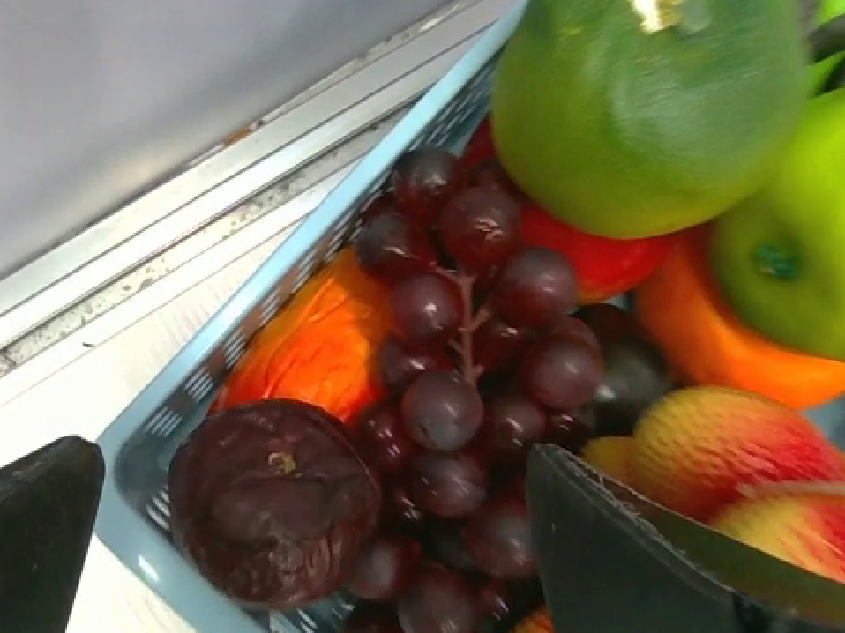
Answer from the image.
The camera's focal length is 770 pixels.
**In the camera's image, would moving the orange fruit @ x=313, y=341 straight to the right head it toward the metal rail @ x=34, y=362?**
No

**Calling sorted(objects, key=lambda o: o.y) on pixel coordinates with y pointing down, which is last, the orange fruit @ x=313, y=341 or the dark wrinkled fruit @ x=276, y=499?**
The dark wrinkled fruit

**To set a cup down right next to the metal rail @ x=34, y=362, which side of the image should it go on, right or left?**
Left

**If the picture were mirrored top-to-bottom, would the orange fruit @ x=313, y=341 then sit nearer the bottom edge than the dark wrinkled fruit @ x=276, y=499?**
Yes

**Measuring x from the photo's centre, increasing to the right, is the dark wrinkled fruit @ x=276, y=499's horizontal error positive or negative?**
Negative

